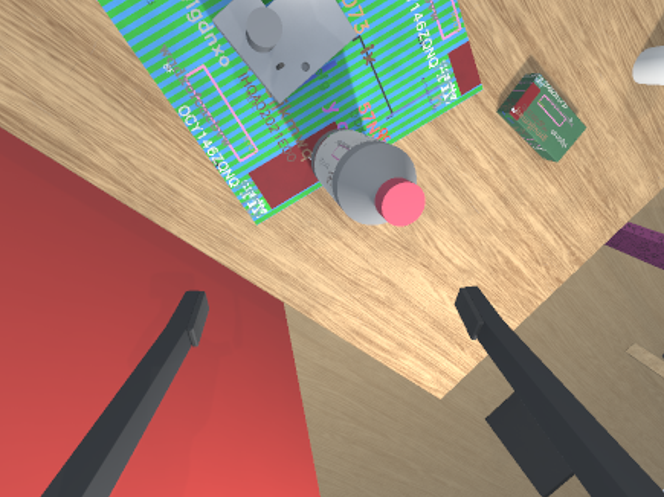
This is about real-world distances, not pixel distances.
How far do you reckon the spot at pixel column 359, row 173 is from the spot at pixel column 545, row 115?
Approximately 26.3 centimeters.
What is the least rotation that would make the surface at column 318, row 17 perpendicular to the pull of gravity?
Approximately 0°.
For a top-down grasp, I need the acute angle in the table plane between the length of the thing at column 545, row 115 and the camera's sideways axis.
Approximately 36°.
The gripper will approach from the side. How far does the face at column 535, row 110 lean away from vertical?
Approximately 90°.
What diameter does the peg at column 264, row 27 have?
Approximately 2.5 centimeters.
